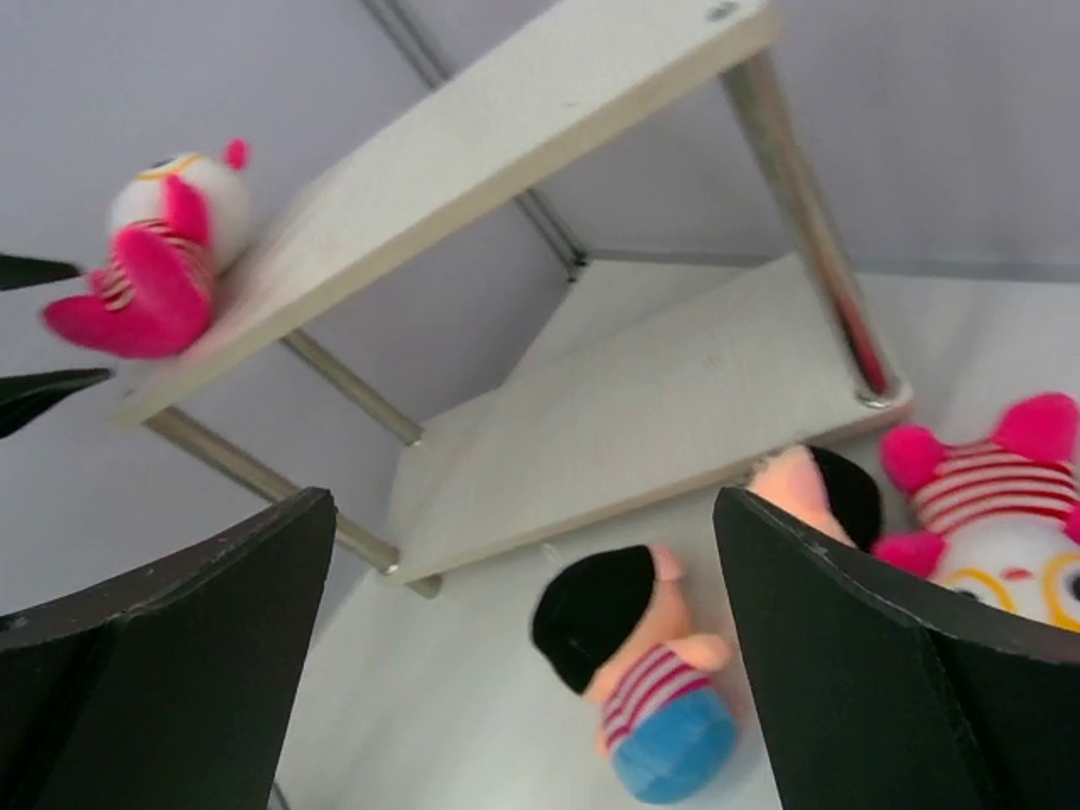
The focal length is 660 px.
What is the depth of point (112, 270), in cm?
42.5
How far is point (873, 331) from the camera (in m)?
0.411
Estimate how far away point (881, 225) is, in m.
0.588
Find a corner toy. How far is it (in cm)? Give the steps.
Position in the image: (613, 633)
Opposite edges: (580, 561), (712, 777)
Apparent size = sqrt((712 - 580)**2 + (777 - 561)**2) = 253 px
Actual size ~ 15.6 cm
Distance = focal length * actual size / apparent size = 660 * 15.6 / 253 = 40.7 cm
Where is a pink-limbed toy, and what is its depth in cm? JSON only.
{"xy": [181, 218], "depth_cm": 45.1}
